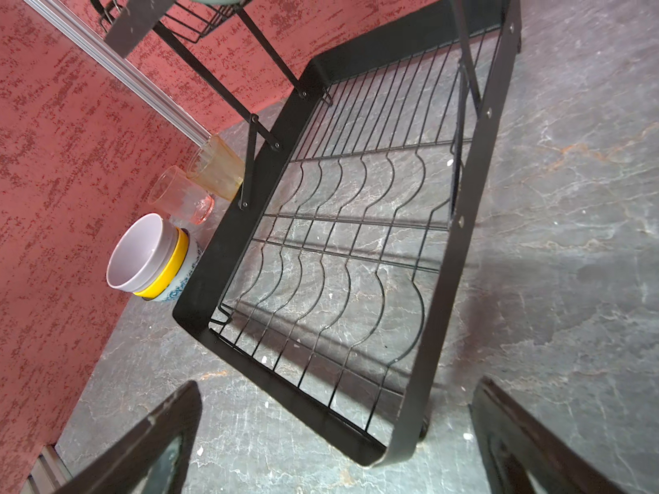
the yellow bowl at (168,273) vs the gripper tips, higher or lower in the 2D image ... higher
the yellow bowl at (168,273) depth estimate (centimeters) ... 40
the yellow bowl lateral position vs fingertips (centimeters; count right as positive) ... -23
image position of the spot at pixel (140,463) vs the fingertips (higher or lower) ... lower
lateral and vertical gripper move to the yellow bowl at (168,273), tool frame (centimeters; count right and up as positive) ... -23, -13
